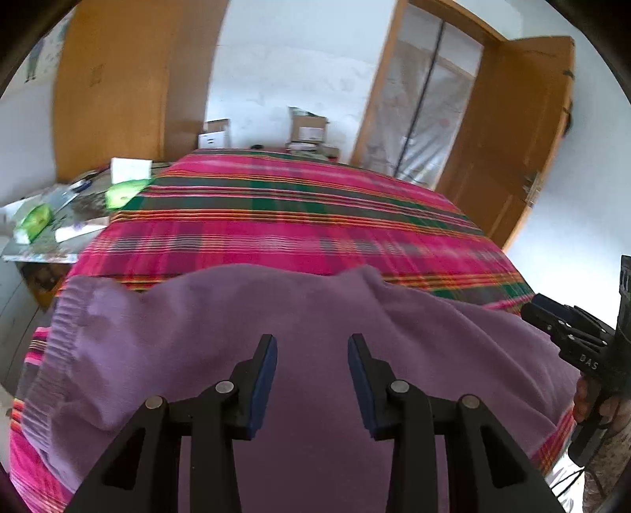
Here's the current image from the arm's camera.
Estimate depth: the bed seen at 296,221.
I'd say 0.315 meters.

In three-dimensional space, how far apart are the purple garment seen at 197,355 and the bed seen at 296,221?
About 0.225 meters.

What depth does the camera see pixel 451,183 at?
Estimated at 1.532 meters.

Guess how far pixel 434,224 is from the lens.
The depth is 0.437 meters.

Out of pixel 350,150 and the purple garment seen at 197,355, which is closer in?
The purple garment seen at 197,355 is closer.

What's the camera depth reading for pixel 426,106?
I'd estimate 1.339 meters.

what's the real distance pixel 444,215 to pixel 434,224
I'd say 0.115 meters.

